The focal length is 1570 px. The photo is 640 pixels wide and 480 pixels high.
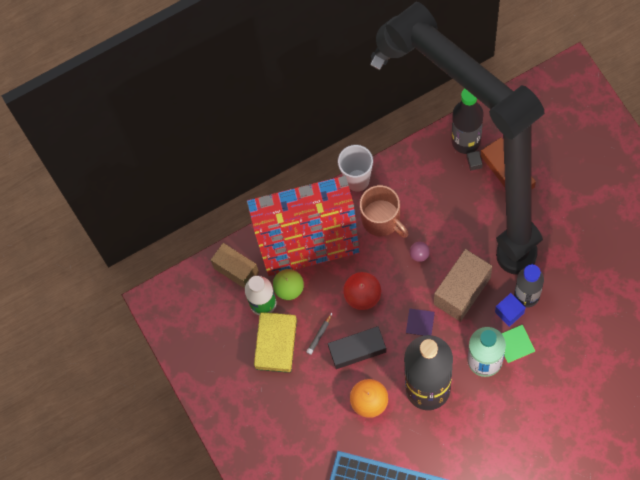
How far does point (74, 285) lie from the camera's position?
383.3 centimetres

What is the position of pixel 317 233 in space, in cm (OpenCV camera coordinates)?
(-0.5, -1.2, 297.2)

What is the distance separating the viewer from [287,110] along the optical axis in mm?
3584

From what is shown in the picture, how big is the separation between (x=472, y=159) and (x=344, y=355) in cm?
48.2

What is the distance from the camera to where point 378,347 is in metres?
3.044

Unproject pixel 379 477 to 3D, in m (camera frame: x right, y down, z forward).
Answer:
(0.113, 0.451, 2.982)

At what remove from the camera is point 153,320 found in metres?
3.126

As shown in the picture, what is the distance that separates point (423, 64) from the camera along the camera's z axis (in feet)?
12.357

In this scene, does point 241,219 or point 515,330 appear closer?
point 515,330

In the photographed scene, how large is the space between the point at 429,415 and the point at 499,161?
532 mm

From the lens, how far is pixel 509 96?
2.533 meters

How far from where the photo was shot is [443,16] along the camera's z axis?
3.583m

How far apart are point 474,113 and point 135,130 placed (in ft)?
2.362

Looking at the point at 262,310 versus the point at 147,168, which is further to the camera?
the point at 147,168

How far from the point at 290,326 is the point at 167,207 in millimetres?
747

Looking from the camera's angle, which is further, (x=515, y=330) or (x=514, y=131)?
(x=515, y=330)

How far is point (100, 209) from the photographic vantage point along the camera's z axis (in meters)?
3.519
